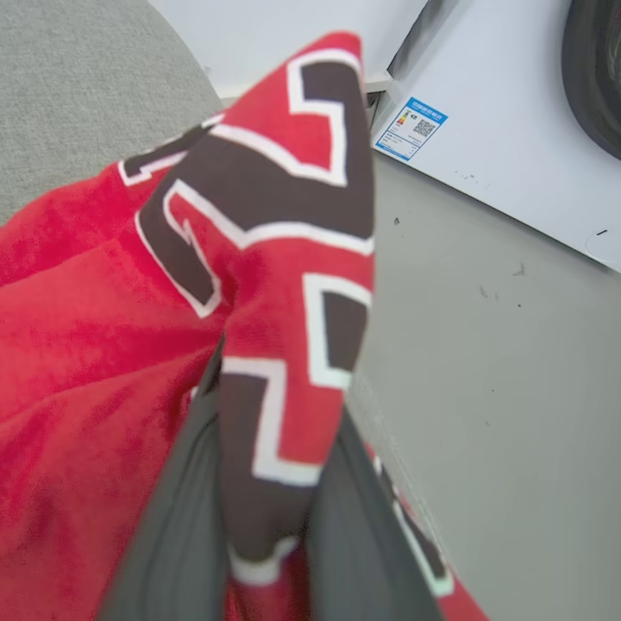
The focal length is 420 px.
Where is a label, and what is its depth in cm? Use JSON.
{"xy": [417, 122], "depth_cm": 71.8}
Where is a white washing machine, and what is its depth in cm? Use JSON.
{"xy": [609, 115], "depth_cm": 55.0}
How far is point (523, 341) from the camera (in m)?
0.665
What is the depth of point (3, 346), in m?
0.112
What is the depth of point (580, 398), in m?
0.625
